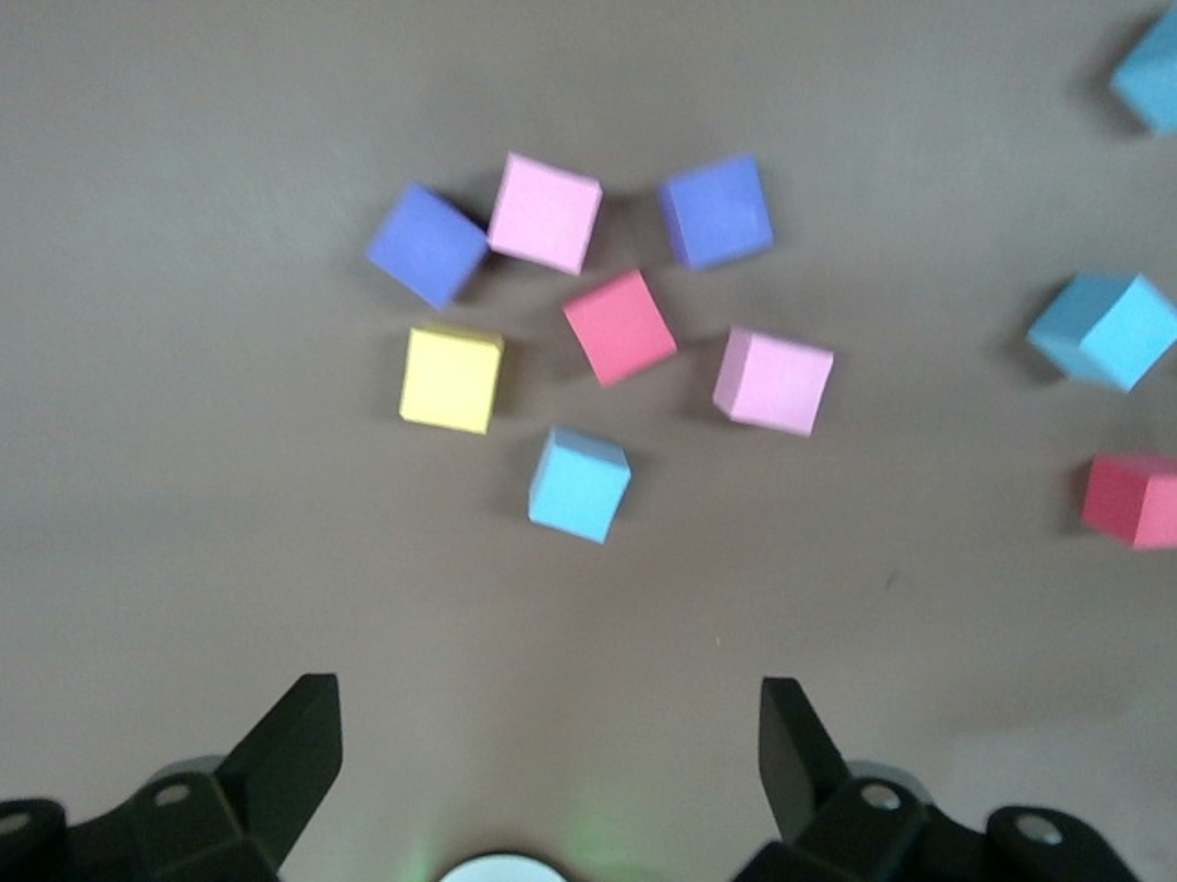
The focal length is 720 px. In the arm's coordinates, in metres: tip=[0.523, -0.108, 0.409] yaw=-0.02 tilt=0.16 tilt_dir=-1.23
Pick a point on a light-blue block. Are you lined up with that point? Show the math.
Light-blue block: at (582, 473)
Spot straight below the gripper: (550, 402)
Offset right in the image ≈ 0.022 m
Offset up in the image ≈ -0.042 m
Image right, in the arm's axes = (cos(yaw), sin(yaw)) = (cos(-0.02), sin(-0.02)) = (1.000, -0.020)
Image up, in the arm's axes = (-sin(yaw), cos(yaw)) = (0.020, 1.000)
Move = offset right × image right + offset up × image up = 0.022 × (1.000, -0.020) + (-0.042) × (0.020, 1.000) = (0.021, -0.042) m
Target = tip + move = (0.523, -0.108) + (0.021, -0.042) = (0.544, -0.150) m
Length of the move = √(0.021² + (-0.042)²) = 0.047 m
Lined up (within 0.02 m)? 0.047 ≥ 0.02, so no
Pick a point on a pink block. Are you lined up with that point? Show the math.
Pink block: at (545, 206)
Spot straight below the gripper: (550, 402)
Offset right in the image ≈ 0.001 m
Offset up in the image ≈ 0.143 m
Image right, in the arm's axes = (cos(yaw), sin(yaw)) = (cos(-0.02), sin(-0.02)) = (1.000, -0.020)
Image up, in the arm's axes = (-sin(yaw), cos(yaw)) = (0.020, 1.000)
Move = offset right × image right + offset up × image up = 0.001 × (1.000, -0.020) + 0.143 × (0.020, 1.000) = (0.004, 0.143) m
Target = tip + move = (0.523, -0.108) + (0.004, 0.143) = (0.527, 0.035) m
Length of the move = √(0.004² + 0.143²) = 0.143 m
Lined up (within 0.02 m)? 0.143 ≥ 0.02, so no
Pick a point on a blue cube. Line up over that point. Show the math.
Blue cube: at (712, 203)
Spot straight below the gripper: (550, 402)
Offset right in the image ≈ 0.113 m
Offset up in the image ≈ 0.144 m
Image right, in the arm's axes = (cos(yaw), sin(yaw)) = (cos(-0.02), sin(-0.02)) = (1.000, -0.020)
Image up, in the arm's axes = (-sin(yaw), cos(yaw)) = (0.020, 1.000)
Move = offset right × image right + offset up × image up = 0.113 × (1.000, -0.020) + 0.144 × (0.020, 1.000) = (0.116, 0.142) m
Target = tip + move = (0.523, -0.108) + (0.116, 0.142) = (0.639, 0.034) m
Length of the move = √(0.116² + 0.142²) = 0.183 m
Lined up before moving (within 0.02 m)? 0.183 ≥ 0.02, so no
